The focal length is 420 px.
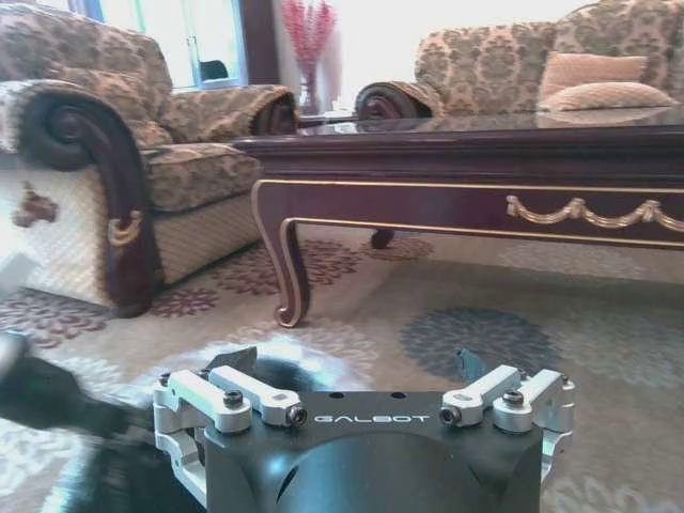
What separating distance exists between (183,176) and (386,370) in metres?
0.881

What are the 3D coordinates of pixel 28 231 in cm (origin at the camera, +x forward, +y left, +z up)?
(127.7, 95.0, 8.7)

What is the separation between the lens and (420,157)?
0.846m

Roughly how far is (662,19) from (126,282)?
264.3cm

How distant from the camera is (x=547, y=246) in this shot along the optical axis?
65.49 inches

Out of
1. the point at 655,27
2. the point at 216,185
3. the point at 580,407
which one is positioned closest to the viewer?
the point at 580,407

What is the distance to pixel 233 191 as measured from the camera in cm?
157.4

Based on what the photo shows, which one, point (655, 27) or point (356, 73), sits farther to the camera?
point (356, 73)

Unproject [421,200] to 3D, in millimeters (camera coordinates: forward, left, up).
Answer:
(885, -179, 125)

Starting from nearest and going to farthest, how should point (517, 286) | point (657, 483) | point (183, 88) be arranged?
point (657, 483), point (517, 286), point (183, 88)

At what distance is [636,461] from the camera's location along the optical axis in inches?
26.84

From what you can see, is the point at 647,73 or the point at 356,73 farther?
the point at 356,73

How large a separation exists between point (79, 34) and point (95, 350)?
132.8cm

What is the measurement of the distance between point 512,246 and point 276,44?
2.500m

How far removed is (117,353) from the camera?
1.100 metres

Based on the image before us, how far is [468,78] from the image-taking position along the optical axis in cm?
240.4

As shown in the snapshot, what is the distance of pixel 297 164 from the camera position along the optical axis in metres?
0.980

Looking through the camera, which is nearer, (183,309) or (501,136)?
(501,136)

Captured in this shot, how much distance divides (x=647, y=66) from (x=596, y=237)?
191.2 cm

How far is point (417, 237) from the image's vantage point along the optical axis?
1.864 metres

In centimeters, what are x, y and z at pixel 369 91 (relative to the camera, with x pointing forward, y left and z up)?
(210.4, -16.4, 84.9)

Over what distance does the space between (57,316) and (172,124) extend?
1.019 metres

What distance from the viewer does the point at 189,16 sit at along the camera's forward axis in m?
3.000
